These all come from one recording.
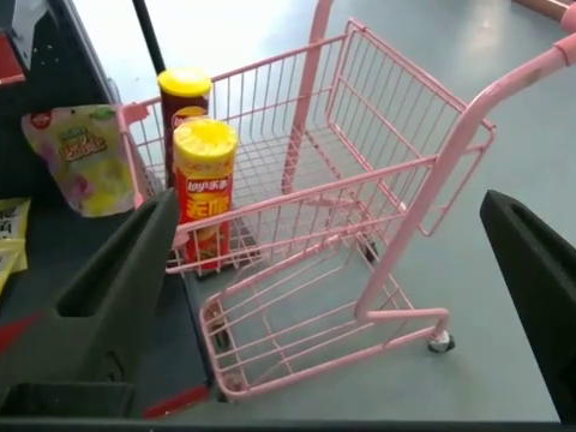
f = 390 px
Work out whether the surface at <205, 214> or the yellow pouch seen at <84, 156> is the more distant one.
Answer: the yellow pouch seen at <84, 156>
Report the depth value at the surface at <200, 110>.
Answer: 53 cm
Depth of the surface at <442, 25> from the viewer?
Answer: 247 cm
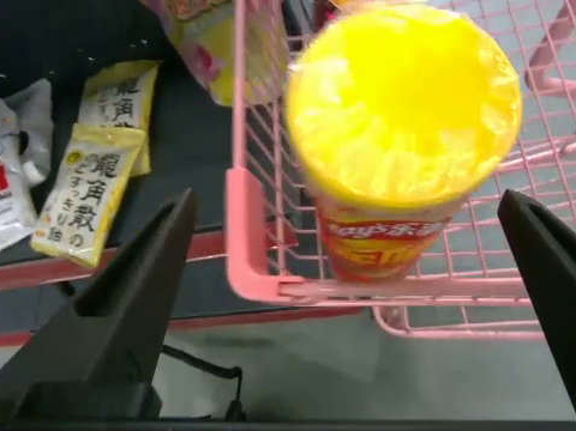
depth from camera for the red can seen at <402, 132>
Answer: 11 cm
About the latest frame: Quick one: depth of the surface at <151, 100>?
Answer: 57 cm
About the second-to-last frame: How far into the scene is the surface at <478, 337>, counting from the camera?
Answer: 114 cm
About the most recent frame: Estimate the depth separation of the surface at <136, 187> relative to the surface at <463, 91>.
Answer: 44 cm
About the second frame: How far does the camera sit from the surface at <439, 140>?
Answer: 10 cm
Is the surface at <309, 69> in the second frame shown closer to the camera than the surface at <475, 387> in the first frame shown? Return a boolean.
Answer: true
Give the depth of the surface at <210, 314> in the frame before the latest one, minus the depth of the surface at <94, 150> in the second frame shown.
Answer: 51 cm
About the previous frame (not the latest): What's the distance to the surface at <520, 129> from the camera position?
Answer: 174 cm
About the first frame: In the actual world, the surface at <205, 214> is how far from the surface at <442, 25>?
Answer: 257 cm
